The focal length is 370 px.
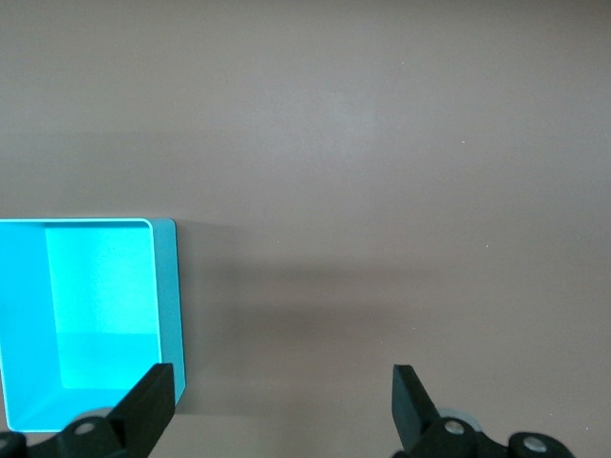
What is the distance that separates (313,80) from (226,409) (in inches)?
22.51

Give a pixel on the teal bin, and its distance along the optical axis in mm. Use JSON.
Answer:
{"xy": [167, 306], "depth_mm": 560}

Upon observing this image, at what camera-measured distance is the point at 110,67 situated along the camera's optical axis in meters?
0.564

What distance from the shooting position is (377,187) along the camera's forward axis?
1.897 ft

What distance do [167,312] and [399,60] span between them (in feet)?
1.686

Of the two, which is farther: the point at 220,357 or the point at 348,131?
the point at 220,357

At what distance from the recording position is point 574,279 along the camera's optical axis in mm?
589

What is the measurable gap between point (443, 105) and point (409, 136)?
68 millimetres

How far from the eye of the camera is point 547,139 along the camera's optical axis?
0.557 metres

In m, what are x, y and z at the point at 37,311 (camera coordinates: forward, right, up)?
(0.588, -0.434, -0.126)

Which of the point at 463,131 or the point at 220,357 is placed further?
the point at 220,357

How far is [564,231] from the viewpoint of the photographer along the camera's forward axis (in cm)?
57.8

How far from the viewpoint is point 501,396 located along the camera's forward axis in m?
0.627

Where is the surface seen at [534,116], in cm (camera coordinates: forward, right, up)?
(55.2, 34.0, 17.5)

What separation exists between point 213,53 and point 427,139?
1.146 feet

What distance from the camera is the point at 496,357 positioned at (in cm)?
61.5

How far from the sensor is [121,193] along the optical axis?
595 mm
